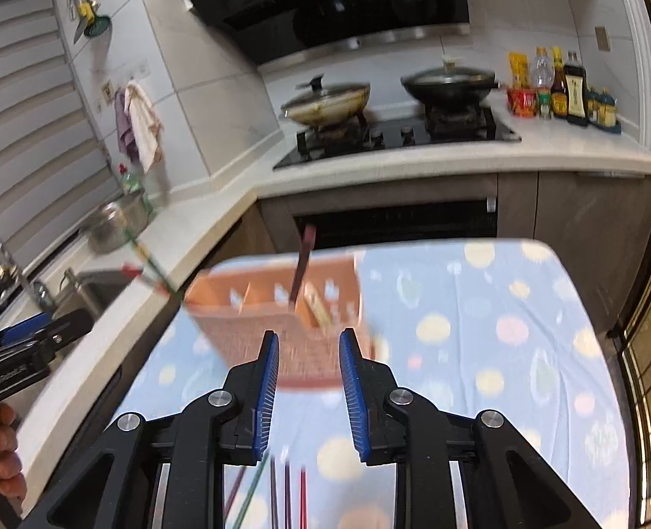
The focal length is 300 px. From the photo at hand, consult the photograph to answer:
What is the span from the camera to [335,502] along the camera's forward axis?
22.7cm

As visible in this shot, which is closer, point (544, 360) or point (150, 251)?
point (544, 360)

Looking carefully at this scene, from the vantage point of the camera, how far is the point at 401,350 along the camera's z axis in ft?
1.180

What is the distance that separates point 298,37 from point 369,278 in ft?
3.331

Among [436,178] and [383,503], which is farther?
[436,178]

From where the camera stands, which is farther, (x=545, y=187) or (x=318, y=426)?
(x=545, y=187)

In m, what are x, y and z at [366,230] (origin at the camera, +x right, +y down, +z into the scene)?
(0.118, -0.099, 0.870)

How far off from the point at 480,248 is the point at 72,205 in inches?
47.72

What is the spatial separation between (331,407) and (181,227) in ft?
2.093

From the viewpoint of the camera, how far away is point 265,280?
32.8 cm

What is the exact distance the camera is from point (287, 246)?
38.64 inches

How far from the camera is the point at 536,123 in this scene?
75.4 centimetres

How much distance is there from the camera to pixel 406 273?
463mm

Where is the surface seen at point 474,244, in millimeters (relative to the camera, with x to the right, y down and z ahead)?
(242, -32, 452)

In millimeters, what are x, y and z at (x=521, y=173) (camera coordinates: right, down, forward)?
(497, -227, 624)

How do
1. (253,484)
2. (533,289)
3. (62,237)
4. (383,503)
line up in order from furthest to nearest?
(62,237) > (533,289) > (253,484) > (383,503)

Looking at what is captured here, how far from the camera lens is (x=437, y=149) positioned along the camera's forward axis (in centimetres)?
71.2

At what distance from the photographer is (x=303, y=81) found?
114.4cm

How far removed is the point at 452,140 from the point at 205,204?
732 millimetres

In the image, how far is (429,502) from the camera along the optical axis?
4.4 cm

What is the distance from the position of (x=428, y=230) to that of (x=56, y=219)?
121.1 cm

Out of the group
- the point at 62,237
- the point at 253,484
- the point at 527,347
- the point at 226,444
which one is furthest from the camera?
the point at 62,237

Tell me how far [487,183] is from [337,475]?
2.341ft
